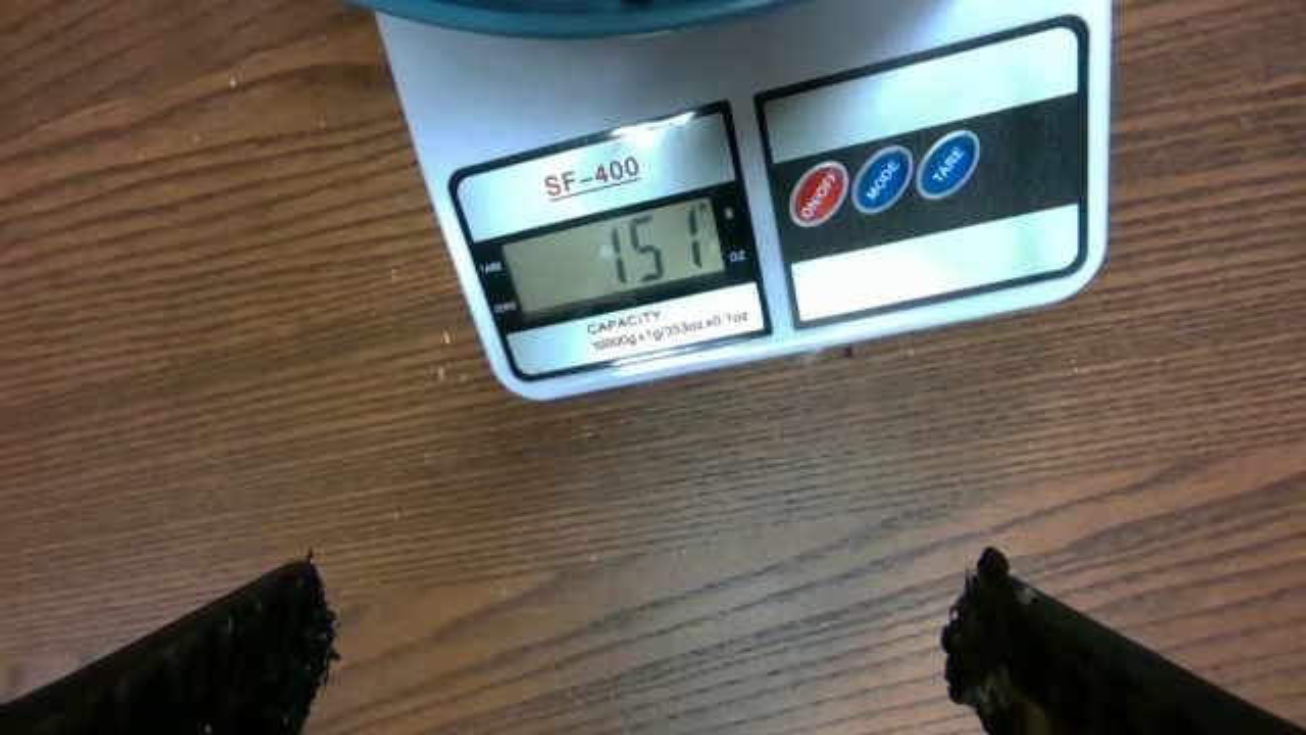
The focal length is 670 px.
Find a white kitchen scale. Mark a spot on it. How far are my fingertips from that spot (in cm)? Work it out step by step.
Where the fingertips would meet: at (649, 603), depth ≈ 9.5 cm
White kitchen scale: at (800, 176), depth ≈ 15.1 cm
Ahead = object depth - fingertip depth = 15.1 - 9.5 = 5.6 cm
Right of the fingertips ≈ 3.4 cm
Down from the fingertips ≈ -7.8 cm
Straight-line distance = sqrt(ahead^2 + right^2 + down^2) = sqrt(5.6^2 + 3.4^2 + (-7.8)^2) = 10.2 cm
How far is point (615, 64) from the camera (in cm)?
14.4
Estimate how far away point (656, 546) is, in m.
0.203
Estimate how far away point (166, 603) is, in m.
0.229
